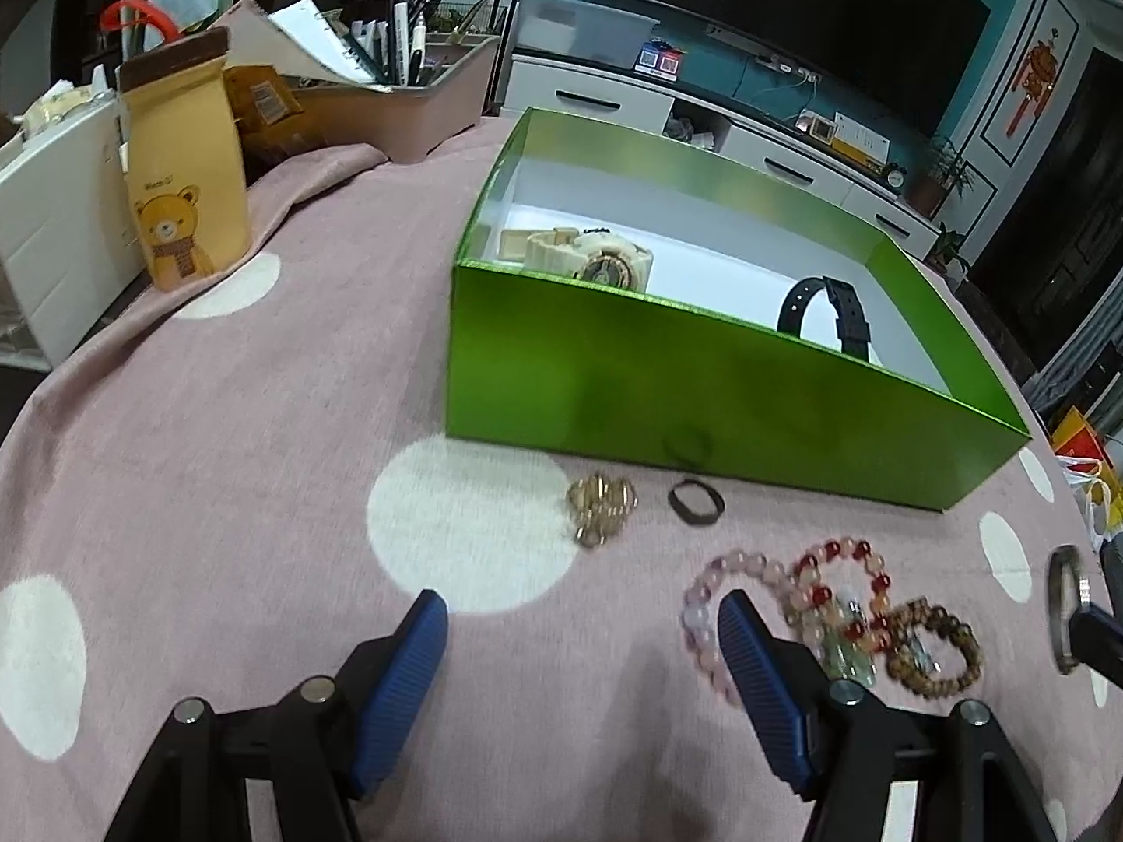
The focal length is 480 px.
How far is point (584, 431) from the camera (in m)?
0.166
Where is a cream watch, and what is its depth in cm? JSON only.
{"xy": [588, 259], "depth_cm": 19.5}
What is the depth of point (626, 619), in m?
0.147
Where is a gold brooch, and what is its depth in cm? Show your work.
Position in the image: (599, 503)
Endpoints: (594, 472), (610, 538)
Size in pixels = sqrt((610 - 594)^2 + (538 - 472)^2) = 68 px
Actual size ≈ 2.3 cm
Depth = focal length * actual size / size in pixels = 480 * 2.3 / 68 = 16.2 cm
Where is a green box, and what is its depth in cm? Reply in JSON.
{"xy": [721, 384], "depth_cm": 14.5}
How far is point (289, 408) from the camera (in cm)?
15.7
